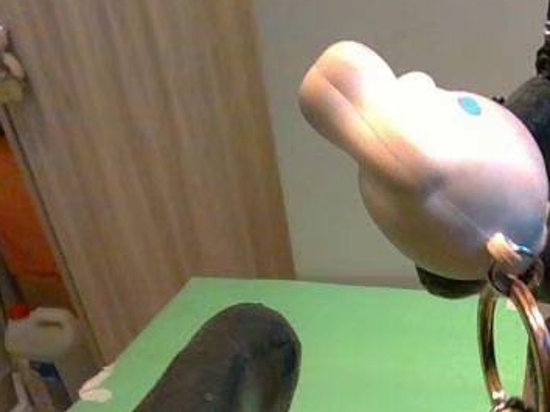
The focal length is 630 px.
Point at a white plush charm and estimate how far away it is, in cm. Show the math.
Location: (454, 182)
Endpoints: (371, 214), (486, 98)
Span in the image = √((486 - 371)² + (214 - 98)²) = 163 px
True span ≈ 2.5 cm
Distance from the camera = focal length × true span / span in the image = 630 × 2.5 / 163 = 9.7 cm
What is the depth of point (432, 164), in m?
0.090
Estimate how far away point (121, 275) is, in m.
1.055
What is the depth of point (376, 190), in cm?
9.5
